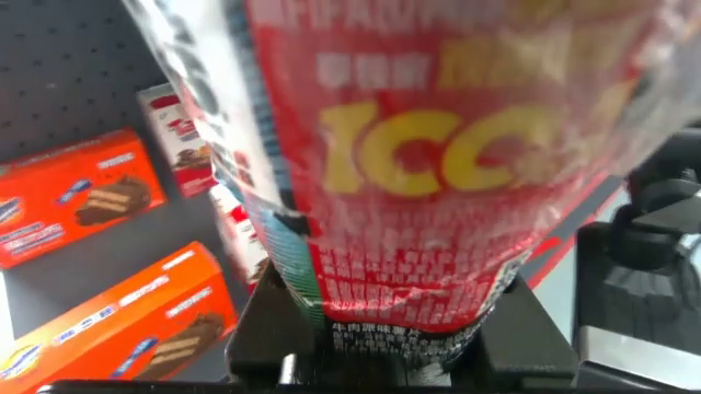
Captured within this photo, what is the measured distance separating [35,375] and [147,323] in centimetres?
6.6

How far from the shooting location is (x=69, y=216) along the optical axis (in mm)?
429

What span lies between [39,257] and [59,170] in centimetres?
11.0

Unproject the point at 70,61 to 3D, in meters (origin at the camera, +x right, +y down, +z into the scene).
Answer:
(-0.329, -0.165, 0.415)

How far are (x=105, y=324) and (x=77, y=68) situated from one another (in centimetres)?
33.4

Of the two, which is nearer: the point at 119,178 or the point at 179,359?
the point at 179,359

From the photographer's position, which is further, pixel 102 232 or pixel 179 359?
pixel 102 232

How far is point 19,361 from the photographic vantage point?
0.233 m

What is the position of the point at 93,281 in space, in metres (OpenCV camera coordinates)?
(-0.294, 0.091, 0.404)

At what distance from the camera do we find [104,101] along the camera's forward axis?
45.3 cm

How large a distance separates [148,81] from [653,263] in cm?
71.6

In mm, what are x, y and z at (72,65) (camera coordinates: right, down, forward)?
(-329, -163, 417)

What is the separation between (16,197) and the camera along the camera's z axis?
1.276 feet

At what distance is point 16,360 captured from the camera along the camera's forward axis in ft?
0.765

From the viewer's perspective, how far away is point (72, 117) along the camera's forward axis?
17.23 inches

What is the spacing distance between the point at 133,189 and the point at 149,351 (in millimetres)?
264

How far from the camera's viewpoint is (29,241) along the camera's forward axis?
41.2 centimetres

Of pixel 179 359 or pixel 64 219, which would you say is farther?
pixel 64 219

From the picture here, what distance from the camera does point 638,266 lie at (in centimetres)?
48.0

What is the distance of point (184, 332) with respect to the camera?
29.4cm

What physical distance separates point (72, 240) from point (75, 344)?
0.258 metres
